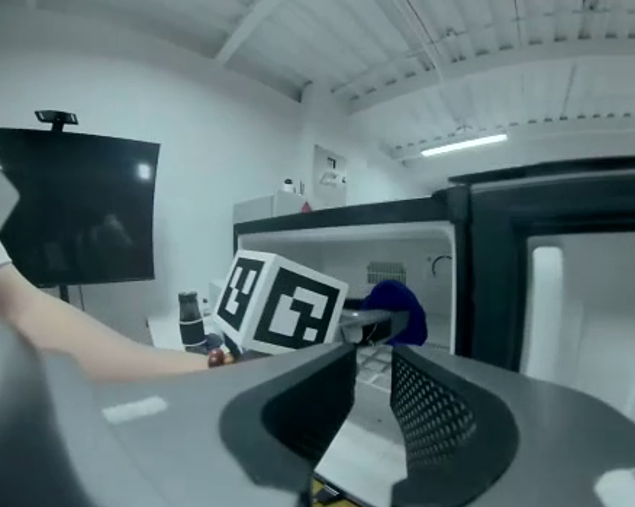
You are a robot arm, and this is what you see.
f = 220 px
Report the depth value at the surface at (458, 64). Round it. 1.3 m
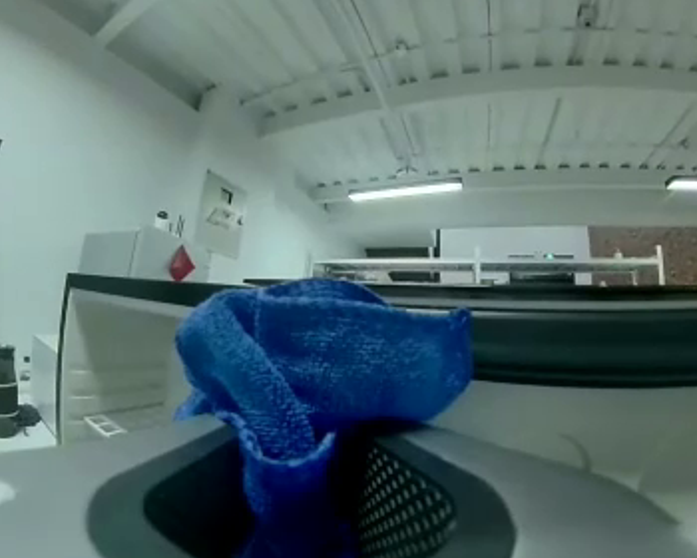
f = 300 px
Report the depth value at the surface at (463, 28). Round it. 1.5 m
